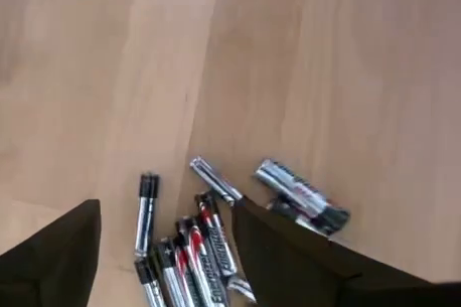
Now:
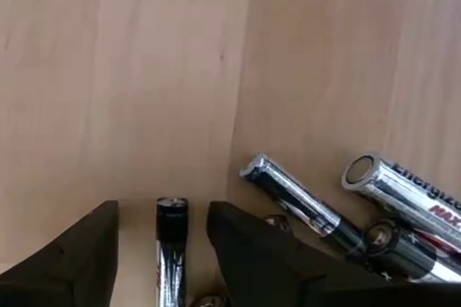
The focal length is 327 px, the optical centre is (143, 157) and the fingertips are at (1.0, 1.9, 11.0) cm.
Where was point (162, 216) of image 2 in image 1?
[142, 181]
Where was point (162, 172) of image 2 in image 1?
[147, 159]
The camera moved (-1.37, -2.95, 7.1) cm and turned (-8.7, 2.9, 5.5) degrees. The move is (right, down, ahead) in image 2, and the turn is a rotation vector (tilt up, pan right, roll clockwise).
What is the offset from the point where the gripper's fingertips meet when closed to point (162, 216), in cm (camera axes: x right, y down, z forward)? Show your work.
In image 1: (142, 181)
Lens distortion: small
Corrected for the turn = (142, 181) rotated by (8.7, -2.9, -5.5) degrees = (125, 132)
Disparity in y = 132 − 216 = -84 px
Pixels from centre = 132 − 157 = -25 px
Depth = (focal length × move down − pixels from centre × move ahead) ÷ disparity = (327 × (-2.95) − (-25) × 7.1) ÷ (-84) = (-964.65 − (-177.5)) ÷ (-84) = -787.15 ÷ (-84) = 9.4 cm
Right of the camera = (x − centre x) × depth ÷ focal length = (162 − 143) × 9.4 ÷ 327 = 0.5 cm
Down from the camera = (y − centre y) × depth ÷ focal length = (216 − 157) × 9.4 ÷ 327 = 1.7 cm
From the fingertips = (right, down, depth) − fingertips = (0.5, 1.7, 9.4) − (1.0, 1.9, 11.0) = (-0.5, -0.2, -1.6) cm
Between the fingers? yes
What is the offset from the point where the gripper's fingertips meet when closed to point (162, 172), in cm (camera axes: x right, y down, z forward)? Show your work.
In image 1: (147, 159)
Lens distortion: small
Corrected for the turn = (147, 159) rotated by (8.7, -2.9, -5.5) degrees = (128, 109)
Disparity in y = 109 − 172 = -63 px
Pixels from centre = 109 − 157 = -48 px
Depth = (focal length × move down − pixels from centre × move ahead) ÷ disparity = (327 × (-2.95) − (-48) × 7.1) ÷ (-63) = (-964.65 − (-340.8)) ÷ (-63) = -623.85 ÷ (-63) = 9.9 cm
Right of the camera = (x − centre x) × depth ÷ focal length = (162 − 143) × 9.9 ÷ 327 = 0.6 cm
Down from the camera = (y − centre y) × depth ÷ focal length = (172 − 157) × 9.9 ÷ 327 = 0.5 cm
From the fingertips = (right, down, depth) − fingertips = (0.6, 0.5, 9.9) − (1.0, 1.9, 11.0) = (-0.4, -1.4, -1.1) cm
Between the fingers? maybe
